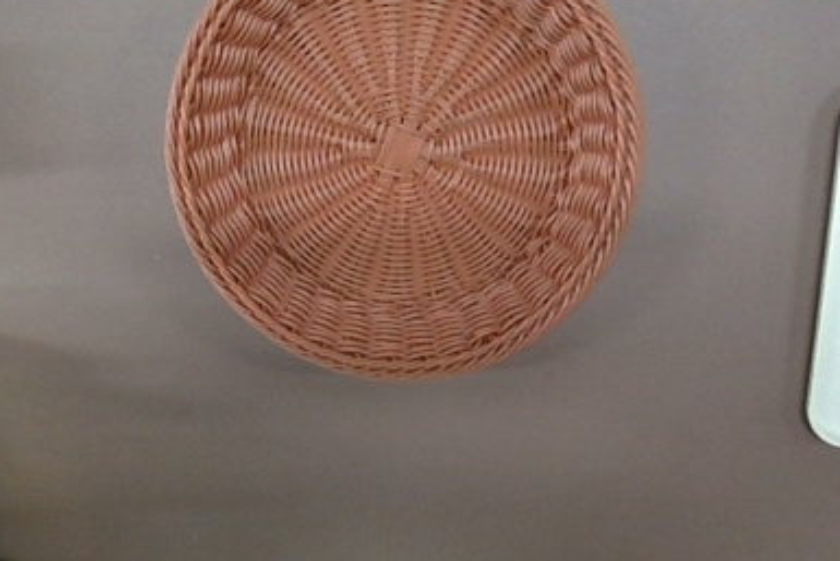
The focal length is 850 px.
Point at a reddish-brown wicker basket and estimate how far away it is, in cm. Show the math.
Position in the image: (406, 127)
Opposite edges: (203, 17), (606, 259)
Size in pixels = √((606 - 203)² + (259 - 17)²) = 470 px
Real size ≈ 28.5 cm
Distance from the camera = focal length × real size / size in pixels = 850 × 28.5 / 470 = 51.5 cm
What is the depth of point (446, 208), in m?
0.569
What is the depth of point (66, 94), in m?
0.573
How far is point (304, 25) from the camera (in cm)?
53.7
